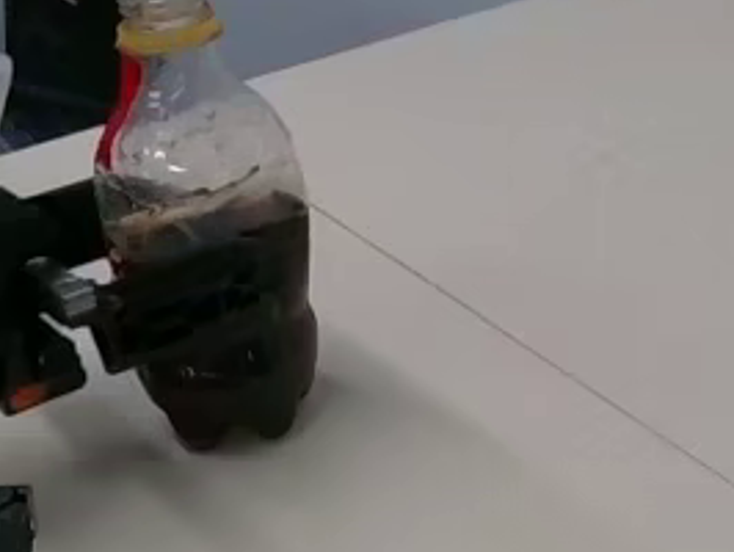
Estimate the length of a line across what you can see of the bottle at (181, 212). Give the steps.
Actual size ≈ 6.2 cm
Edges: (105, 232), (303, 183)
Apparent size = √((303 - 105)² + (232 - 183)²) = 204 px
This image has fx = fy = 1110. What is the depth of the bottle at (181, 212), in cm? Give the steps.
Distance from the camera = focal length · actual size / apparent size = 1110 · 6.2 / 204 = 33.7 cm
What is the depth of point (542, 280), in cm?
45.3
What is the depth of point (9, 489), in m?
0.10
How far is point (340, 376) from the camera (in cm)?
41.1
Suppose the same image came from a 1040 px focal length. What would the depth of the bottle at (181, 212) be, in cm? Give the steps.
Distance from the camera = focal length · actual size / apparent size = 1040 · 6.2 / 204 = 31.6 cm
